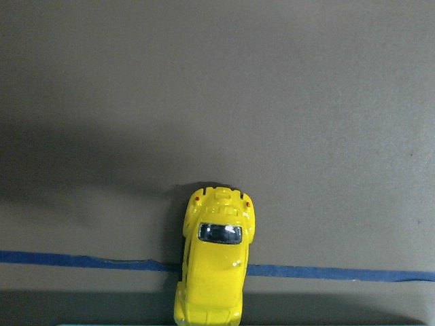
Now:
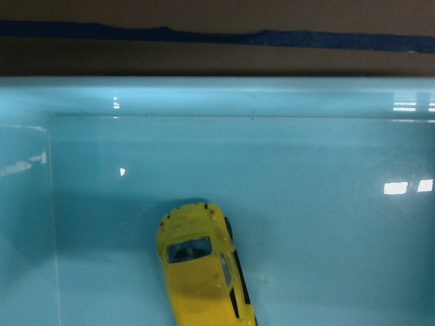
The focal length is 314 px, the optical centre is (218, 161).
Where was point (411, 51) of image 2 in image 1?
[353, 279]
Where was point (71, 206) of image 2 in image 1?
out of view
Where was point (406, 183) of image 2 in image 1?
out of view
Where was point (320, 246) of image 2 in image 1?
out of view
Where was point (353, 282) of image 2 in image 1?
out of view
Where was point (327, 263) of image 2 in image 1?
out of view
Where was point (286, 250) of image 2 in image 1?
out of view
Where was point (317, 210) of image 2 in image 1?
out of view
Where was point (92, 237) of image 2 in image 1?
out of view
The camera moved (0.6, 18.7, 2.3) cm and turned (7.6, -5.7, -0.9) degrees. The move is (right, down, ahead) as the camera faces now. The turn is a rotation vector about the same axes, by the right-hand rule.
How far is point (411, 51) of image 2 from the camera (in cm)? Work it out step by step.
In image 1: (353, 279)
Lens distortion: small
Without the rotation = (353, 279) rotated by (-7.6, 5.7, 0.9) degrees = (400, 340)
Disparity in y = 340 - 51 = 289 px
Pixels from centre = 340 - 161 = 179 px
Depth = (focal length * move down - pixels from centre * move ahead) / disparity = (314 * 18.7 - 179 * 2.3) / 289 = (5871.8 - 411.7) / 289 = 5460.1 / 289 = 18.9 cm
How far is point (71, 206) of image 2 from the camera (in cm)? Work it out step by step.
In image 1: out of view, so can't triangulate
Depth ≈ 21.9 cm
